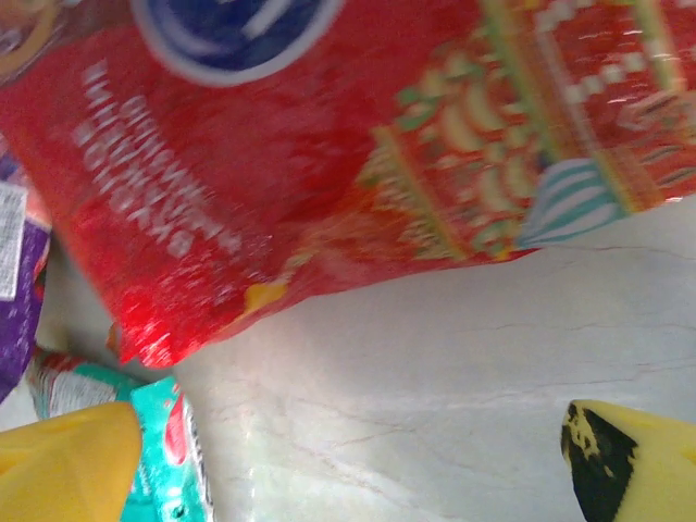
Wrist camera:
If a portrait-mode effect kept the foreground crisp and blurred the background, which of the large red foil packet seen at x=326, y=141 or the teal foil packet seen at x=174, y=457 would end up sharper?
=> the large red foil packet
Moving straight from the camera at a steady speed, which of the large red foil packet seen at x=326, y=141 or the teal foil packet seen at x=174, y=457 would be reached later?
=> the teal foil packet
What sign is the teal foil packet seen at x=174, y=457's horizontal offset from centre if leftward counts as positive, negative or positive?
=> positive
